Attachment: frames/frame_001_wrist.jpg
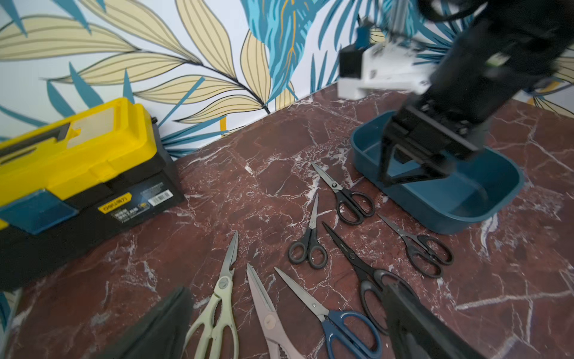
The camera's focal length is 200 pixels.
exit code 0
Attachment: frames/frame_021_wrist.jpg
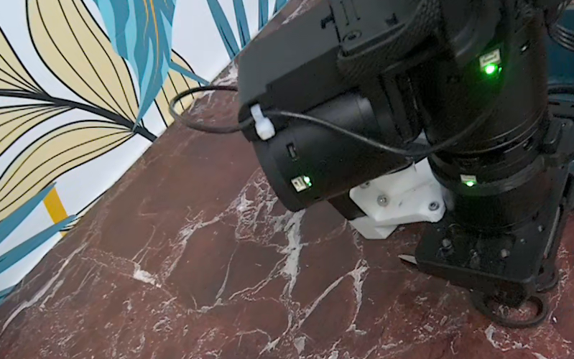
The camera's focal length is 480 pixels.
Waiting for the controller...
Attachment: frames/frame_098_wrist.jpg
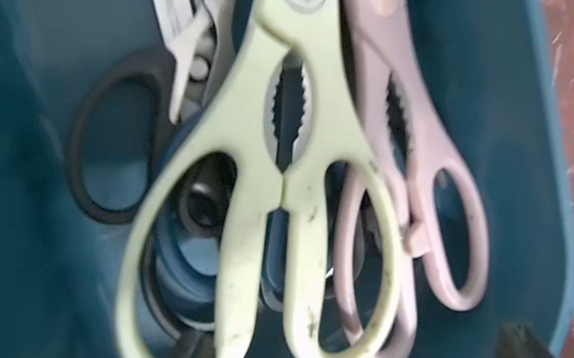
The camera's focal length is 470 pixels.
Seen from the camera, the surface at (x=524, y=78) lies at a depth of 5.8 in.
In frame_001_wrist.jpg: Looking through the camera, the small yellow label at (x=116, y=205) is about 14.5 in away.
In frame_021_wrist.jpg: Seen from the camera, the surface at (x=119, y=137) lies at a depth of 26.3 in.
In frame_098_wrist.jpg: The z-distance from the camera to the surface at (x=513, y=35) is 5.7 in.
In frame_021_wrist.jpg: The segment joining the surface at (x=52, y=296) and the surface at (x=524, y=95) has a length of 19.9 in.
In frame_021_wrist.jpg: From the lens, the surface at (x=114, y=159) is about 26.3 in away.
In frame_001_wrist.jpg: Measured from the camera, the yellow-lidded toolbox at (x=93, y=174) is 12.3 in away.
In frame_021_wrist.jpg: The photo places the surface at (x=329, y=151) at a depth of 8.1 in.
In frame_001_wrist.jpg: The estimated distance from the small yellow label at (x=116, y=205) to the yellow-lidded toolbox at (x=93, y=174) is 3.1 in.
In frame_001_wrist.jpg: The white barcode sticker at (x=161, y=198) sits 16.1 in from the camera.
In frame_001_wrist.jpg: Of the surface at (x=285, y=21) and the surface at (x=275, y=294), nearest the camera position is the surface at (x=275, y=294).
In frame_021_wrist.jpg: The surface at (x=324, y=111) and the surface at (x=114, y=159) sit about 20.5 in from each other.
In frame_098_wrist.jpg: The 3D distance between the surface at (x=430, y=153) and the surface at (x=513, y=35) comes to 2.0 in.
